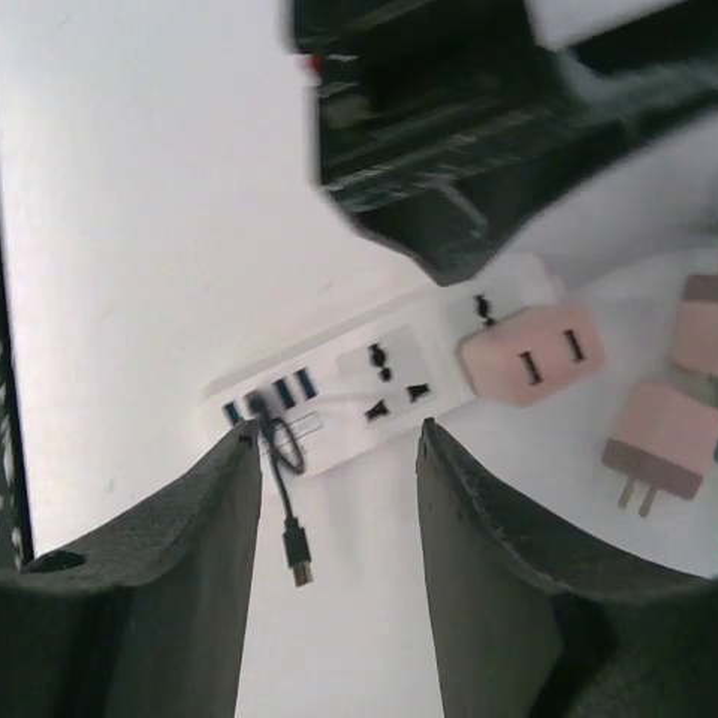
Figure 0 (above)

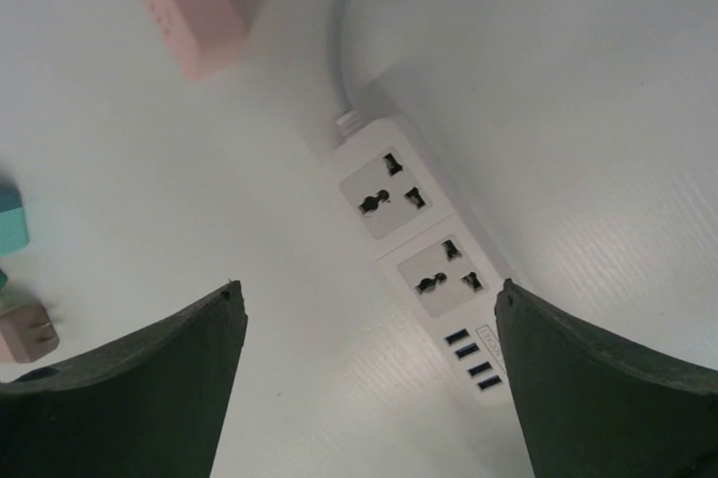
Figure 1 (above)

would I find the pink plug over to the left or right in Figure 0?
Right
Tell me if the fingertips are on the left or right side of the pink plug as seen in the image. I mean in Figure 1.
Right
